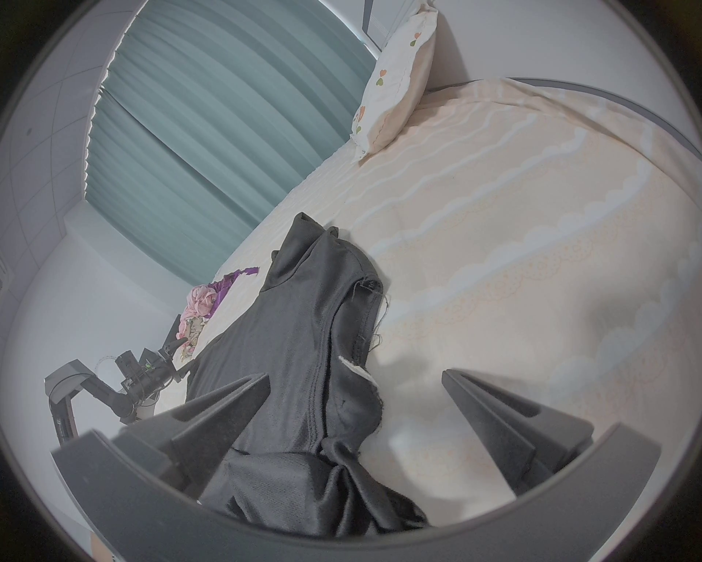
How far into the scene is point (295, 338), counting from the camera (millimetres)? Tell me briefly. The distance between the lens and point (295, 338) is 185 mm.
What distance is point (369, 253) from the camera at (millimetres)? Tell me briefly. The camera depth at point (369, 253) is 190 mm.
What's the range from the camera to point (265, 382) (millimetres)? Tell me briefly. The range from the camera to point (265, 382) is 85 mm.
Is point (394, 232) or point (231, 350) the nearer one? Answer in a sentence. Of point (394, 232) and point (231, 350), the camera is closer to point (394, 232).
Work out whether point (217, 208) or point (197, 145) is the more distant one. Answer in a sentence. Of point (217, 208) and point (197, 145), the more remote from the camera is point (217, 208).
